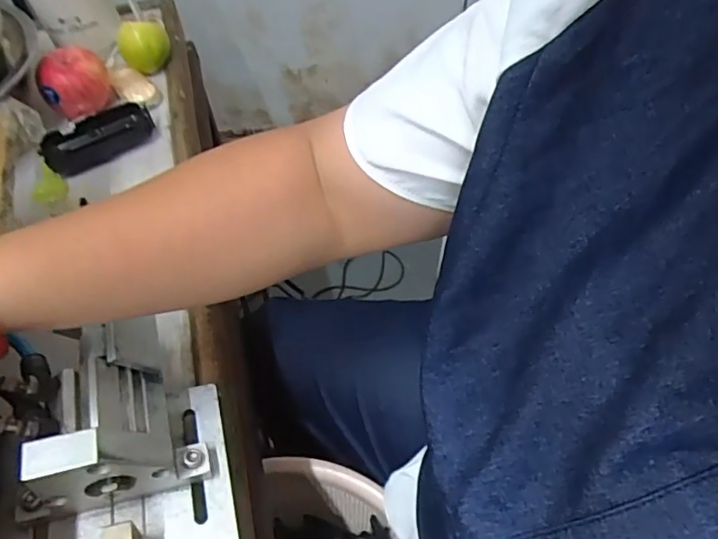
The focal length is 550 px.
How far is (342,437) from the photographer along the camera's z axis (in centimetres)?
55.9

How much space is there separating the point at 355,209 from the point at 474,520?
17.9cm

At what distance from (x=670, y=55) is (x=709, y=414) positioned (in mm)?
120

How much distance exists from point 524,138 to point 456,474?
0.509ft

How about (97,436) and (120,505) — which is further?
(120,505)

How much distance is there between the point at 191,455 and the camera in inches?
13.53

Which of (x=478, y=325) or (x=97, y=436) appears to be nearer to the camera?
(x=478, y=325)

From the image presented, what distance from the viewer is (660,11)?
18.5 centimetres

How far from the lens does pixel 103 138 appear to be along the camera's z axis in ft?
1.925

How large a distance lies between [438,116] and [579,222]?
14.2 centimetres

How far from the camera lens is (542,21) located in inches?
7.63

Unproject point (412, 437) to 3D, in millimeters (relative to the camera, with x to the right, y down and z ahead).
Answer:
(49, 153, 504)

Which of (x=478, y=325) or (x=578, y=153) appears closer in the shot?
(x=578, y=153)

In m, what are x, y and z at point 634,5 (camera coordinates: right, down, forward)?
(0.094, -0.090, 0.187)

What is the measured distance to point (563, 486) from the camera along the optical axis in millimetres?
217

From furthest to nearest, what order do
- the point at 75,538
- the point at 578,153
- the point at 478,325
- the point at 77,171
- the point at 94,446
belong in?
the point at 77,171
the point at 75,538
the point at 94,446
the point at 478,325
the point at 578,153

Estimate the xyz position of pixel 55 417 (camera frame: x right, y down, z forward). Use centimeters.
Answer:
(-17.4, 8.5, 31.6)

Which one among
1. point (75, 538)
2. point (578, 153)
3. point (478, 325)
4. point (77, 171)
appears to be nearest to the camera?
point (578, 153)

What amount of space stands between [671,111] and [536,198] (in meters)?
0.055

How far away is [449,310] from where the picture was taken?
9.92 inches

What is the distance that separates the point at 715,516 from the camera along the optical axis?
0.181 metres

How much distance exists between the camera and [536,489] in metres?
0.227

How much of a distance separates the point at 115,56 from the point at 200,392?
1.485ft
